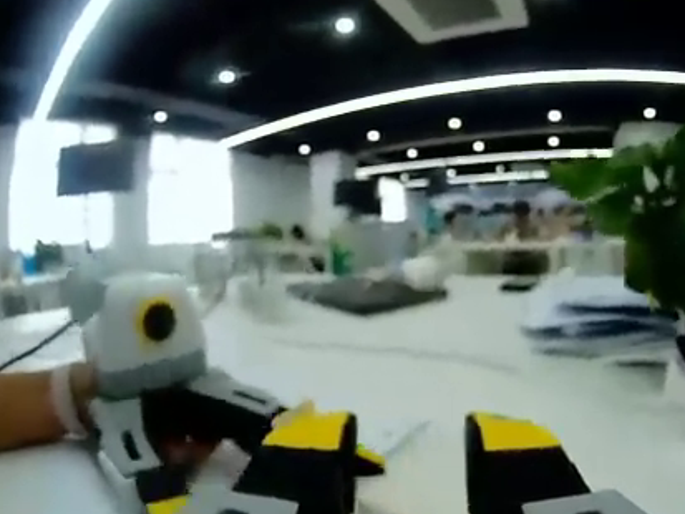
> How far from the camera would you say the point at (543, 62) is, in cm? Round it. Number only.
283
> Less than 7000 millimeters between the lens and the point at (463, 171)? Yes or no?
yes
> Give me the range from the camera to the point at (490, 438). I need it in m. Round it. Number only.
0.08
